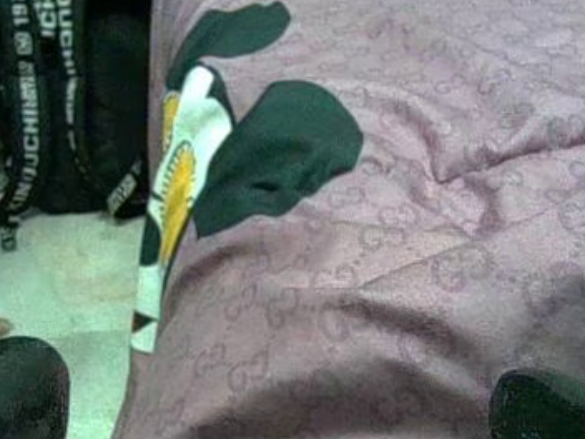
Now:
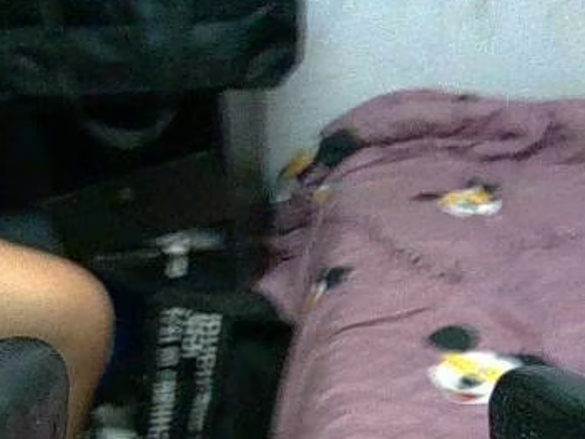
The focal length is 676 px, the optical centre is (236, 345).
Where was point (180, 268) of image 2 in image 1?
out of view
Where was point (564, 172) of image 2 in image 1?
out of view
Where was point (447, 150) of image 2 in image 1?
out of view
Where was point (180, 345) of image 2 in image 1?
[30, 28]
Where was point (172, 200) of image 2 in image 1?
out of view
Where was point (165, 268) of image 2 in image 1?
out of view
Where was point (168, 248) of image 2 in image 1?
out of view
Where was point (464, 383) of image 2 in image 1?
out of view
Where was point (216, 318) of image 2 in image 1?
out of view
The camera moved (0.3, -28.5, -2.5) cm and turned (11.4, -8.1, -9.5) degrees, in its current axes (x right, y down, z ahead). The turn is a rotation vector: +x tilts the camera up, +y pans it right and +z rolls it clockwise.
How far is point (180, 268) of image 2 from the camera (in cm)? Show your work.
Match in image 1: out of view, so can't triangulate
Estimated depth ≈ 112.2 cm
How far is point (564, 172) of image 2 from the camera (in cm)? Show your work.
Match in image 1: out of view, so can't triangulate
Estimated depth ≈ 114.5 cm
